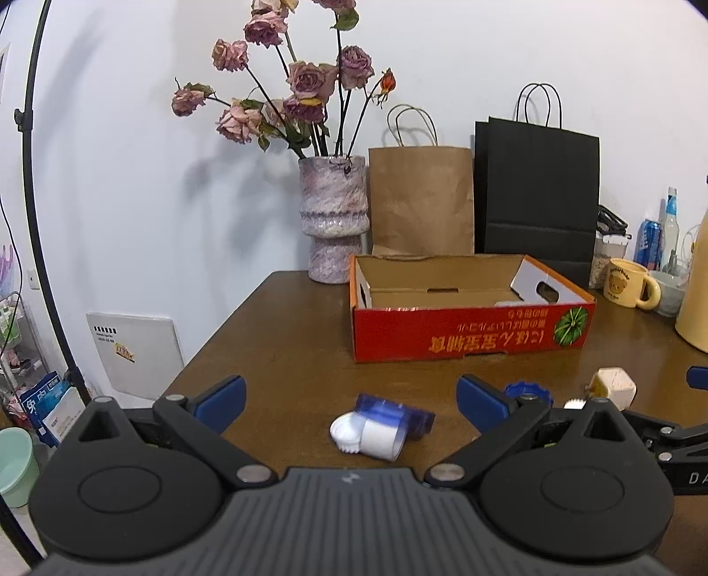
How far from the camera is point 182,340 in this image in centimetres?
87.1

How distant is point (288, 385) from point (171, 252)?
62.6cm

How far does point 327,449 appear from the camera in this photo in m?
0.26

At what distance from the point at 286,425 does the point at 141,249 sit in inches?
29.95

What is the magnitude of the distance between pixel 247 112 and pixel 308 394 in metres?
0.42

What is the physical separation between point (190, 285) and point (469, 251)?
0.69 m

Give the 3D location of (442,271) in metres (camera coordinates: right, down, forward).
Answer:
(0.160, -0.043, 0.572)

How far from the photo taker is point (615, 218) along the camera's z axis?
560 mm

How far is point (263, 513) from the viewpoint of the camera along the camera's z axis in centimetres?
4.6

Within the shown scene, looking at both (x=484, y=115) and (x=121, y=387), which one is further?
(x=121, y=387)

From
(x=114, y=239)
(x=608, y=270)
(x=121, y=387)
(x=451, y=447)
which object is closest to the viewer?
(x=451, y=447)

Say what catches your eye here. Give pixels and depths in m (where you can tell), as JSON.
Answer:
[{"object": "open red cardboard box", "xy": [469, 330], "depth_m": 0.362}, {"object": "blue cap", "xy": [527, 389]}, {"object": "white plug adapter", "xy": [613, 386], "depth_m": 0.250}, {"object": "black paper bag", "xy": [538, 195], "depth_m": 0.528}, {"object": "brown paper bag", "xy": [421, 200], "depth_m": 0.604}]

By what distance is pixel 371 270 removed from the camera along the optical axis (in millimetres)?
571

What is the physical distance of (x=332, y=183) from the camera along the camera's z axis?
21.64 inches

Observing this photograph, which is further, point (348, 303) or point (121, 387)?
point (121, 387)

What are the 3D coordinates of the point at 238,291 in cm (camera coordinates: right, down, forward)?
(-28.3, -1.0, 79.2)

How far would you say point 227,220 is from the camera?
72.6 cm

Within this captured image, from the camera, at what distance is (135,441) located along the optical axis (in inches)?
2.44
